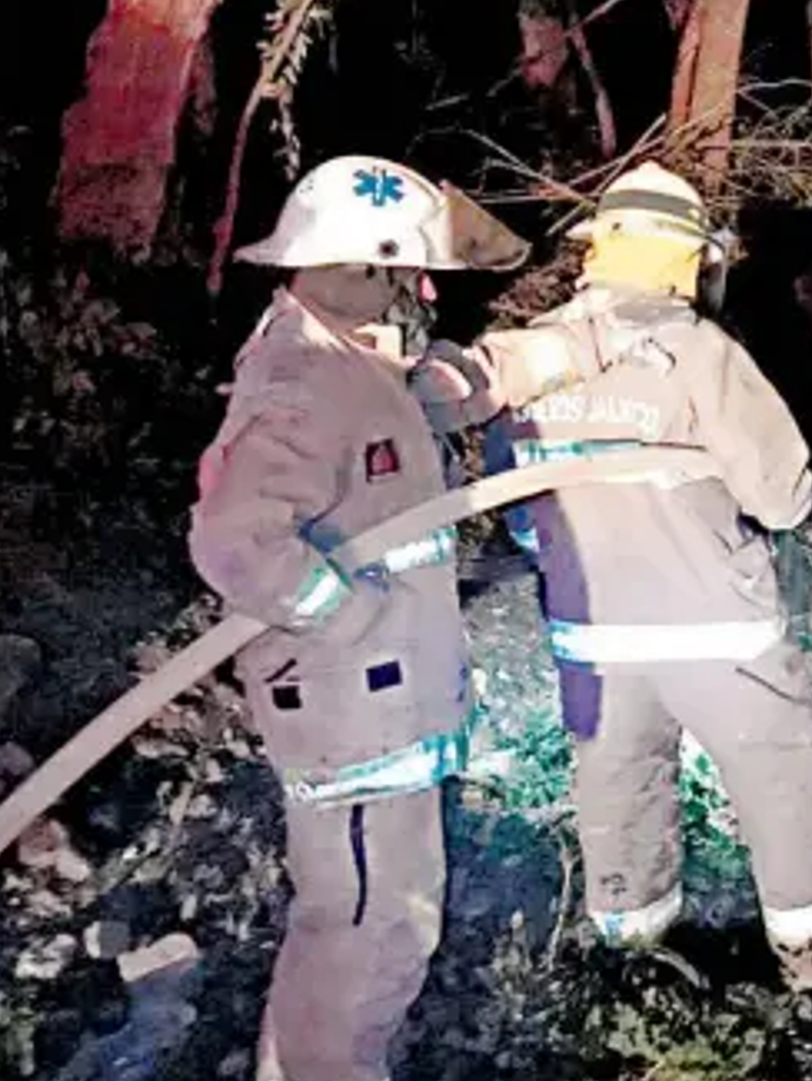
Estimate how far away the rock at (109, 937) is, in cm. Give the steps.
Endpoints: (82, 936), (131, 936)
True size ≈ 12.5 cm
Apparent size = 131 - 82 = 49 px
Focal length ≈ 1450 px
Depth = focal length × true size / apparent size = 1450 × 12.5 / 49 = 369.9 cm
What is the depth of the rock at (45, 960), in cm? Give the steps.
Endpoints: (17, 979), (74, 937)
True size ≈ 17.8 cm
Apparent size = √((74 - 17)² + (979 - 937)²) = 71 px
Depth = focal length × true size / apparent size = 1450 × 17.8 / 71 = 363.5 cm
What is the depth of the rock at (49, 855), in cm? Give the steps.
Endpoints: (37, 821), (80, 884)
True size ≈ 21.0 cm
Apparent size = √((80 - 37)² + (884 - 821)²) = 76 px
Depth = focal length × true size / apparent size = 1450 × 21.0 / 76 = 400.7 cm
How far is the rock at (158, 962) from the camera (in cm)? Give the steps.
Endpoints: (118, 970), (198, 947)
True size ≈ 20.8 cm
Apparent size = √((198 - 118)² + (970 - 947)²) = 83 px
Depth = focal length × true size / apparent size = 1450 × 20.8 / 83 = 363.4 cm
